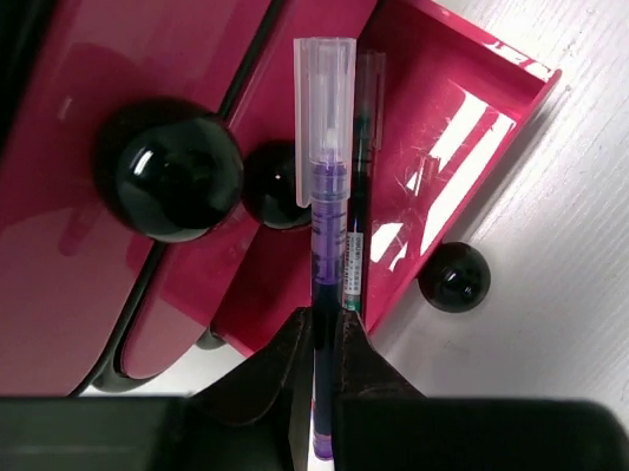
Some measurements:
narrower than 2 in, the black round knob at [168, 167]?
yes
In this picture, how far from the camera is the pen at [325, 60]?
11.3 cm
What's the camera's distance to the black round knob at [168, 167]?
9.1 cm
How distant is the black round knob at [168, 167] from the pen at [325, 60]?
4.8 cm
